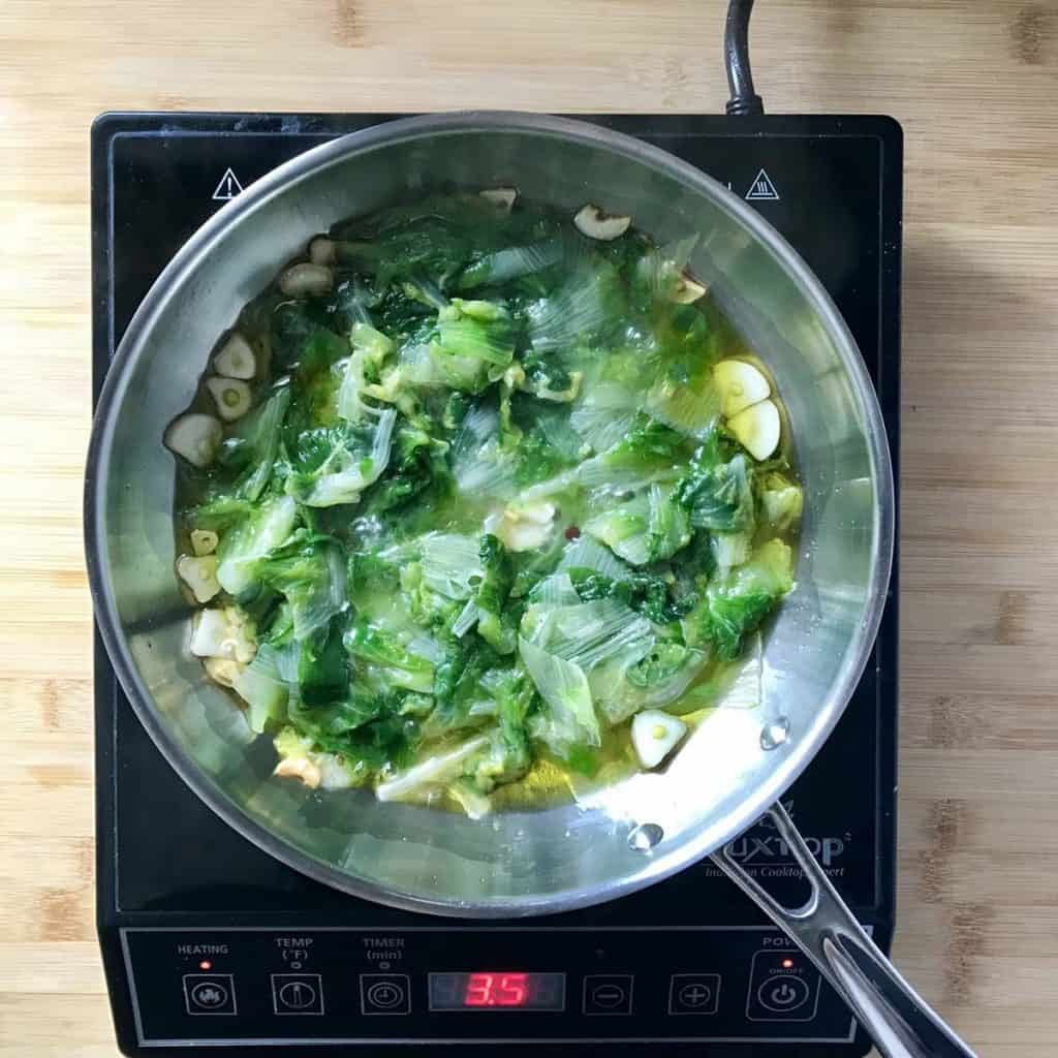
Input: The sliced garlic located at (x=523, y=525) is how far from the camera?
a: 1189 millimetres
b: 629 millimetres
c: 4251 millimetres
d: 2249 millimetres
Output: b
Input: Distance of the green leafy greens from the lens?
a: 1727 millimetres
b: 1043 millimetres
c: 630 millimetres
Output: c
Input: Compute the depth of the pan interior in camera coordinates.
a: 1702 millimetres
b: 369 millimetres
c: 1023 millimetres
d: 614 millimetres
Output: d
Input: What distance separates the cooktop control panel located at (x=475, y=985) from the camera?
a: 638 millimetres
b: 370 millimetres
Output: a
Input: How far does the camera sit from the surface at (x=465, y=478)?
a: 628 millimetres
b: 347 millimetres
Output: a
